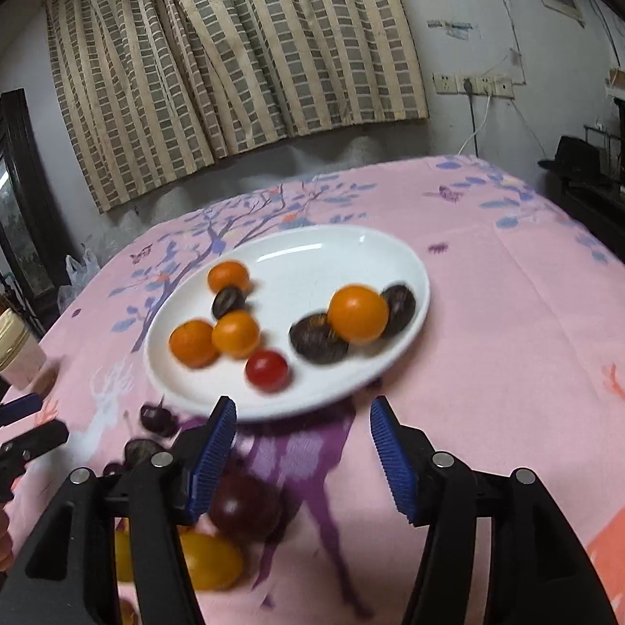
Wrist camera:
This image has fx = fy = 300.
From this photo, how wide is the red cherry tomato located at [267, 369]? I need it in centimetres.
Around 3.0 cm across.
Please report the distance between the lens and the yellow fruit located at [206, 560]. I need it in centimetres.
It's about 10.4 cm away.
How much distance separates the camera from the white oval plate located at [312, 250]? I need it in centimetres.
Close to 33.5 cm.
